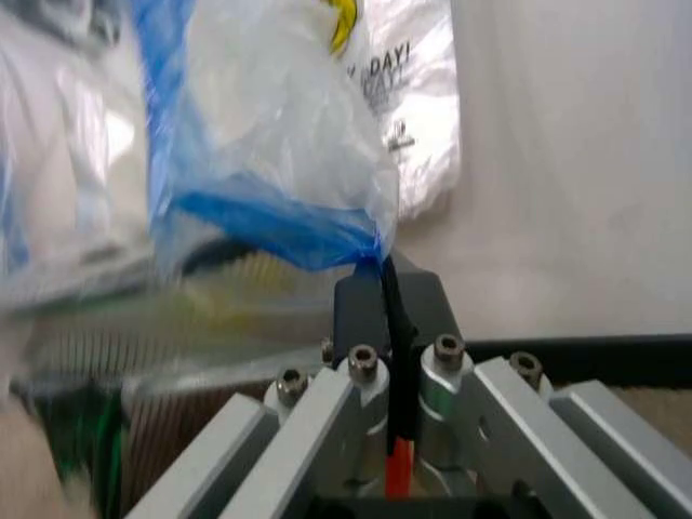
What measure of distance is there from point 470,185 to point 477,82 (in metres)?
0.089

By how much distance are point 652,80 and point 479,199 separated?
7.07 inches

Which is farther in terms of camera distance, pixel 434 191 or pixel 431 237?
pixel 431 237

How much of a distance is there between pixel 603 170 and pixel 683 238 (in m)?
0.093

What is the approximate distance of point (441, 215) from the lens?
1.470 ft

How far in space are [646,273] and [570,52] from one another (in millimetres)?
198

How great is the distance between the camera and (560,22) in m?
0.358

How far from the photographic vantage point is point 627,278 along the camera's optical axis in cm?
38.8

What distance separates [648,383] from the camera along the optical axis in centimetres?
39.6

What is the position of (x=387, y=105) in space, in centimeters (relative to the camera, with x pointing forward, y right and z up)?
(40.6, 5.2, 13.7)

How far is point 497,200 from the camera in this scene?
421 mm

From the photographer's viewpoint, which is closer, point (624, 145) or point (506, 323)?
point (624, 145)

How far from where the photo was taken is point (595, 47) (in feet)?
1.154

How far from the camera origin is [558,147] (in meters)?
0.385

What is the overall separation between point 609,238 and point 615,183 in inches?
1.80

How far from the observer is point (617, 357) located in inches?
15.96

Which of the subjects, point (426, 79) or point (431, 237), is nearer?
point (426, 79)

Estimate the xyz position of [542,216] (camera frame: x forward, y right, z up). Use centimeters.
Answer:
(40.6, 23.3, 4.1)

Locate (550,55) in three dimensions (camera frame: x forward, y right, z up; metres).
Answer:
(0.367, 0.220, 0.165)

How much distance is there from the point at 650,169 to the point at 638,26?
0.106m

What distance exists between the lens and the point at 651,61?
33.9 cm
